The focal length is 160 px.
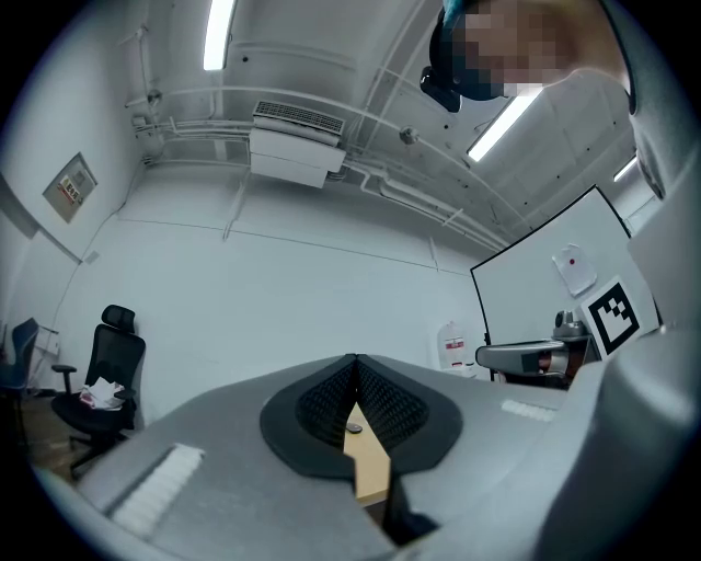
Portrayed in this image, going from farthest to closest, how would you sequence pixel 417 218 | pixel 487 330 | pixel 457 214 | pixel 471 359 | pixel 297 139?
pixel 417 218, pixel 457 214, pixel 471 359, pixel 297 139, pixel 487 330

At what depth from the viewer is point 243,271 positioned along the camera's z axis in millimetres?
1234

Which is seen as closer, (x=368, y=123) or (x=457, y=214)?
(x=368, y=123)

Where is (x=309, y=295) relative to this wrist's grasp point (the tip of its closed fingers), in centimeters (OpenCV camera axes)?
(-37.5, 10.0, 125.7)

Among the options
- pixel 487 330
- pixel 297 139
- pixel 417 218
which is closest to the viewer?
pixel 487 330

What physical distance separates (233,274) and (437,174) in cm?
301.9

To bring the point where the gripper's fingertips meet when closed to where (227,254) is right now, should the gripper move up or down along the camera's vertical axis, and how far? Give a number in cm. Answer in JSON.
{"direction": "up", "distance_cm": 24.8}

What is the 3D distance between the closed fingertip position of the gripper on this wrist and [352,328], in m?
1.336

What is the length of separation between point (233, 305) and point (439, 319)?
6.835 feet

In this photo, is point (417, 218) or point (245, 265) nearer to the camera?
point (245, 265)

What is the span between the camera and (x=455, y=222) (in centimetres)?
208.4

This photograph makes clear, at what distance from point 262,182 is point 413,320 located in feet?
7.722

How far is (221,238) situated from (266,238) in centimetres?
42.3

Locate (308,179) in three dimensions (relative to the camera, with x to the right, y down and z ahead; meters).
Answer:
(-0.477, -1.053, 1.591)

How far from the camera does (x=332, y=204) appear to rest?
1916 millimetres

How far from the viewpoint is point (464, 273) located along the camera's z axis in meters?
2.397

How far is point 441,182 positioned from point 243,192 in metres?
2.963

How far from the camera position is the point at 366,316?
1480 mm

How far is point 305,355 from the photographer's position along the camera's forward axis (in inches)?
45.81

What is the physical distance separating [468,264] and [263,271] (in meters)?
3.042

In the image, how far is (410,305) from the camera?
1.713 m

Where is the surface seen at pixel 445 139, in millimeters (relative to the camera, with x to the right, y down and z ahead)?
(1234, -1840, 1655)

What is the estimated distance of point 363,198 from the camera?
7.125ft

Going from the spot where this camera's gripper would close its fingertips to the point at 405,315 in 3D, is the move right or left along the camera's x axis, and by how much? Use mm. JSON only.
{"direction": "right", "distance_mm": 540}

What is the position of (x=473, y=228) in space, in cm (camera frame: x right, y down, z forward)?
(194.4, -78.5, 226.0)

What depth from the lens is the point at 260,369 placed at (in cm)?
100.4

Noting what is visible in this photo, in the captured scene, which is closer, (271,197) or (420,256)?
(271,197)
